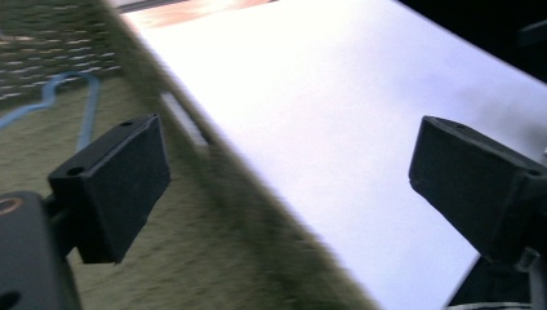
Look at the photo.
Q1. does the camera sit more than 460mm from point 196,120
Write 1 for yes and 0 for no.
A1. 0

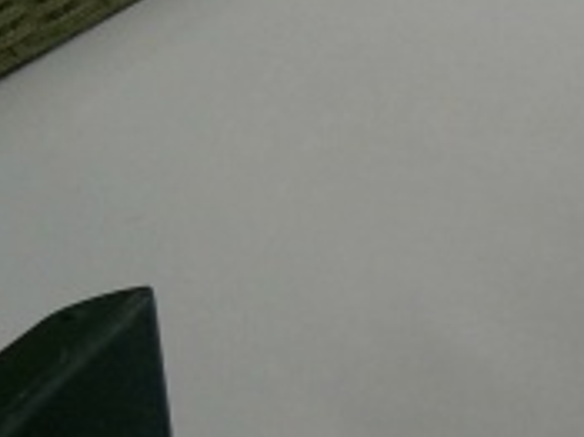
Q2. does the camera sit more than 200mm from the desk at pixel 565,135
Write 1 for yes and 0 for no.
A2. 1

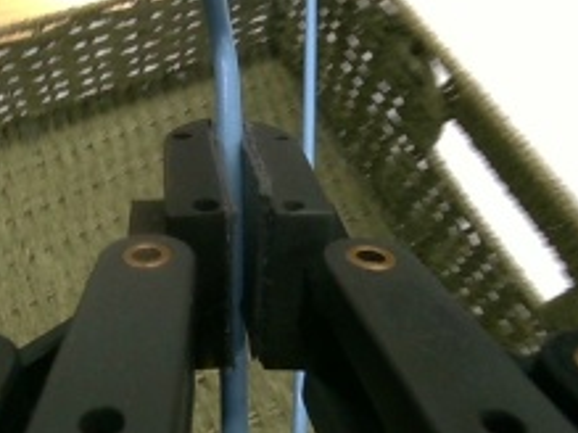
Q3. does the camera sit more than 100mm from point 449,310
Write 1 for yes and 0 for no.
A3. 0

